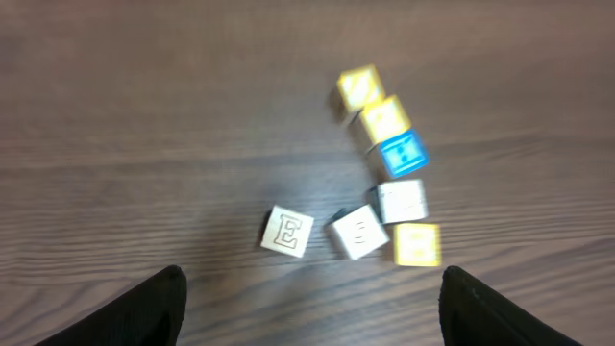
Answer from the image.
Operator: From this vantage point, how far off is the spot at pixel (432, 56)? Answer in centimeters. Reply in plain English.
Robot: Estimated at 30.0 centimetres.
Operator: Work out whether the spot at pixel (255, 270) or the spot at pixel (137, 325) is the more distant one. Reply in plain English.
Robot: The spot at pixel (255, 270), by depth.
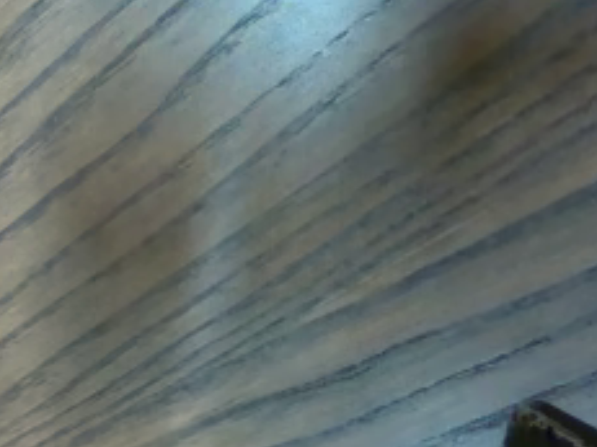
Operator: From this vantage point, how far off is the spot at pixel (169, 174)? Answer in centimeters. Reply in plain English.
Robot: Estimated at 15.7 centimetres.
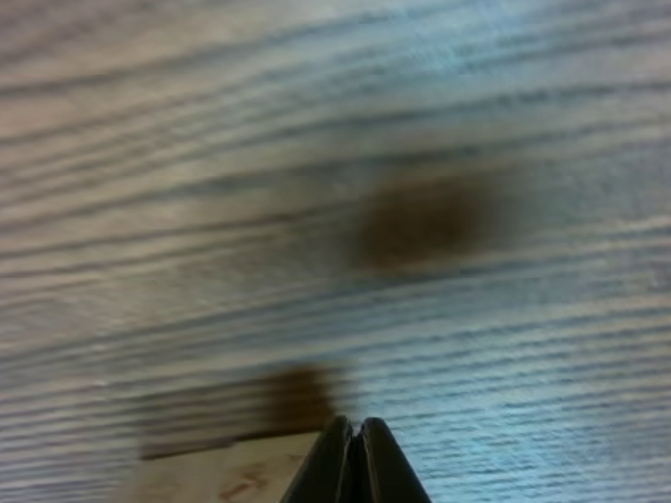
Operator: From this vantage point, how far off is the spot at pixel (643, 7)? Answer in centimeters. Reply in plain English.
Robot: Estimated at 10.8 centimetres.
